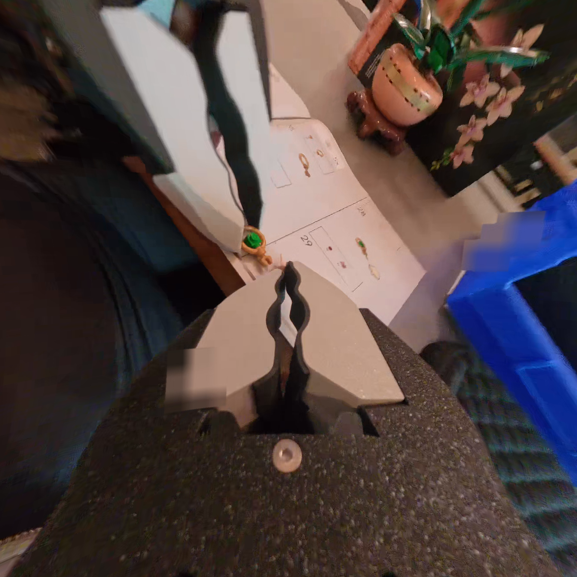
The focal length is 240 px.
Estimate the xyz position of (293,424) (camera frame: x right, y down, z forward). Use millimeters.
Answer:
(2, 68, 122)

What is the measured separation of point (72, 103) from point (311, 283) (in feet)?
0.355

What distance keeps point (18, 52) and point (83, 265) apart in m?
1.130

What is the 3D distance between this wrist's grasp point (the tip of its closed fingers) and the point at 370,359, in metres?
0.081

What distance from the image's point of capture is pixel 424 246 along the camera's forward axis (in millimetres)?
262

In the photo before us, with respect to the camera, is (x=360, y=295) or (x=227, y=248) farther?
(x=360, y=295)

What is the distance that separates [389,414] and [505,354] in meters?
0.193

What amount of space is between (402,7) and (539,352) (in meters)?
0.425

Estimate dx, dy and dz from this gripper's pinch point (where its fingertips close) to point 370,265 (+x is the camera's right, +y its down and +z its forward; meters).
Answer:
(0.071, -0.009, 0.059)

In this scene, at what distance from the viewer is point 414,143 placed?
1.189ft

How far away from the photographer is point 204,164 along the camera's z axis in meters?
0.098

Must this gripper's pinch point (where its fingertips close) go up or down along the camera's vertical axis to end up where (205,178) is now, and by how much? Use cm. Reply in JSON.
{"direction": "up", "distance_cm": 3.5}

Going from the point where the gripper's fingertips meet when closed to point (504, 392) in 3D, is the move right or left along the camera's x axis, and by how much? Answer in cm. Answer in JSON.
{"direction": "right", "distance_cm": 16.7}

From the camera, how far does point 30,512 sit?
89mm

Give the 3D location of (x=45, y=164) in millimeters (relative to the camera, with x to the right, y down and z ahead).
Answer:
(-205, -105, 204)

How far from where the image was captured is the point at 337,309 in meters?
0.094

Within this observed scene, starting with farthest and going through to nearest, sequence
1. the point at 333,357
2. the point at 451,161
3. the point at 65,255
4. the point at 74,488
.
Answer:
the point at 451,161
the point at 65,255
the point at 333,357
the point at 74,488

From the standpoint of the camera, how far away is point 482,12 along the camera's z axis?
0.879 ft

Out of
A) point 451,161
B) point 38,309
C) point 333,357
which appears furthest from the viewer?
point 451,161

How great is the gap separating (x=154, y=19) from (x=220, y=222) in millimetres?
65

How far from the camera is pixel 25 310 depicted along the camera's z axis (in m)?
0.107

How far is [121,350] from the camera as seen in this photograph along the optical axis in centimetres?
14.7

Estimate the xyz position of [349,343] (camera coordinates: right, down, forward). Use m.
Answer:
(0.020, 0.018, 0.080)

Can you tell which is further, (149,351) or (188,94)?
(149,351)

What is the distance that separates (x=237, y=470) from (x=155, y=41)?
0.120 meters

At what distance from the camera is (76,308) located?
0.425 feet

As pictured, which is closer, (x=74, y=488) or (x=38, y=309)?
(x=74, y=488)
